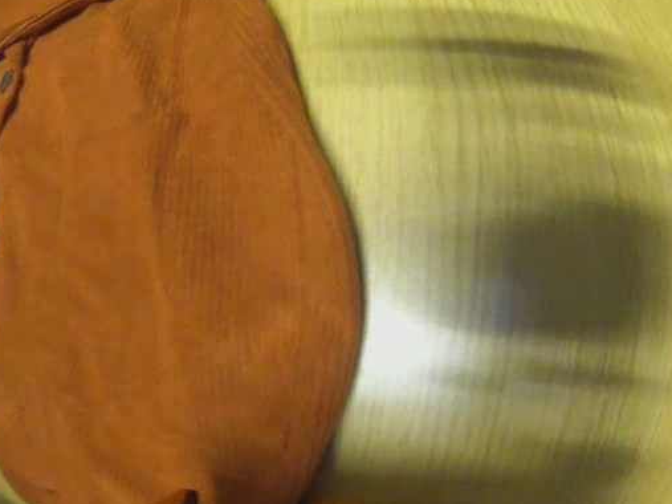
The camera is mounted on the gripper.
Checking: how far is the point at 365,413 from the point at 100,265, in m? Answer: 0.130
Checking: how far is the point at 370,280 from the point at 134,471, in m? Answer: 0.130
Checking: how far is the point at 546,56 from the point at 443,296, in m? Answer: 0.113
